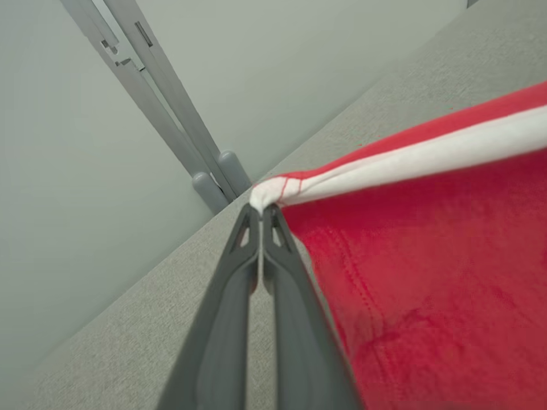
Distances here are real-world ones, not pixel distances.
| the spot at pixel (158,380) → the spot at pixel (9,136) length | 14.4 inches |
| front-most of the spot at pixel (9,136), the spot at pixel (92,301) | the spot at pixel (9,136) |
| far object the spot at pixel (158,380) vs the spot at pixel (40,276) | the spot at pixel (40,276) |
| distance from the spot at pixel (57,331) to the spot at pixel (113,334) | 14.4 inches |
| closest between the spot at pixel (113,334) and the spot at pixel (57,331) | the spot at pixel (113,334) |
